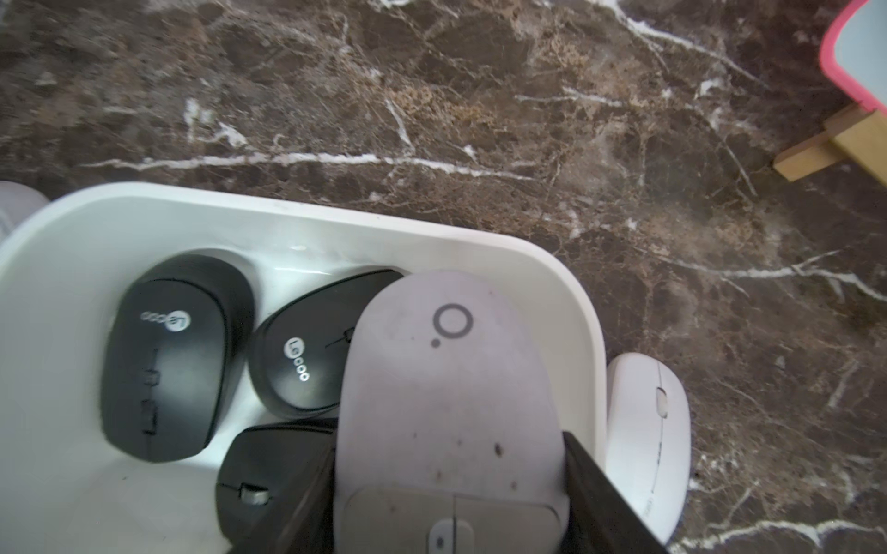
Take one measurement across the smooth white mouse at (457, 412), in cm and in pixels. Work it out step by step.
True size ≈ 5.8 cm
Edges: (340, 412), (556, 412)
Size in the image = 556 − 340 = 216 px
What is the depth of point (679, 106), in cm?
24.0
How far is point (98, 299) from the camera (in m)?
0.144
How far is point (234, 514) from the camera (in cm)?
14.4
